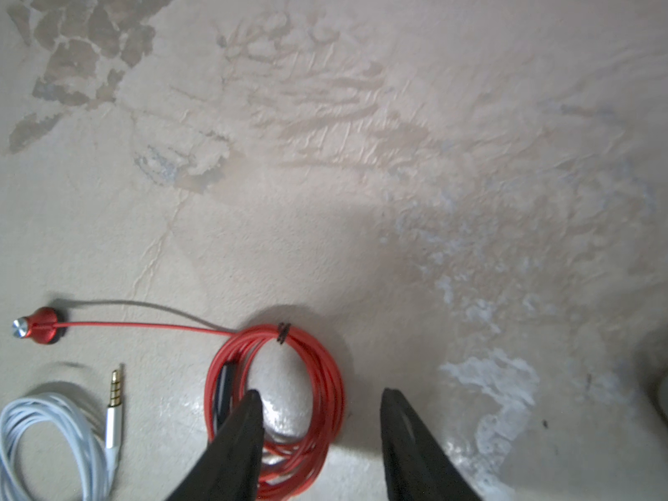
Quick one: depth of the point at 338,149?

116mm

At what distance from the camera does the red earphone coil located at 300,341 appear?

109mm

Estimate how far from the lens the point at 325,421 is.

111mm

